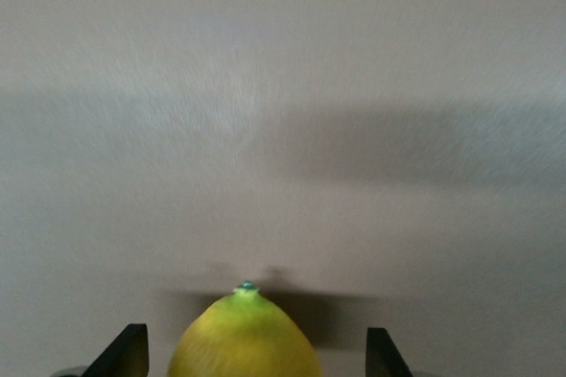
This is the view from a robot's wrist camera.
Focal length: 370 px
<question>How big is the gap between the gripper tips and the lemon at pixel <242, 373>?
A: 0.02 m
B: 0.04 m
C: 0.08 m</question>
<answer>B</answer>
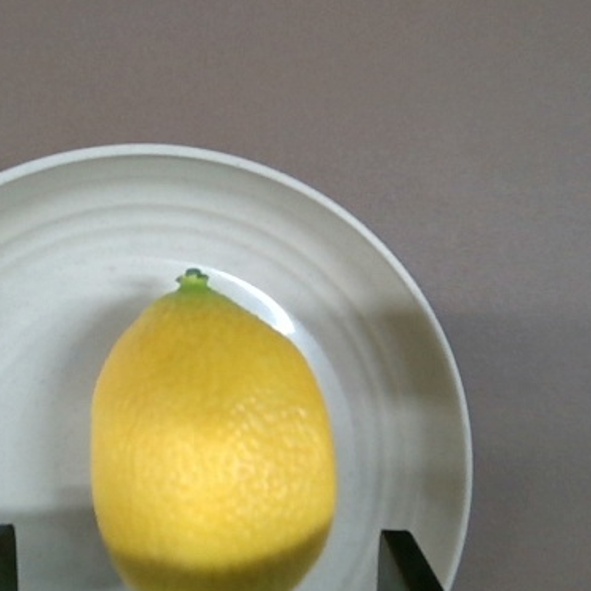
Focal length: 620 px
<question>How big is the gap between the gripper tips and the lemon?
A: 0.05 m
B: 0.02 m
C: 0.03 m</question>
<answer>A</answer>
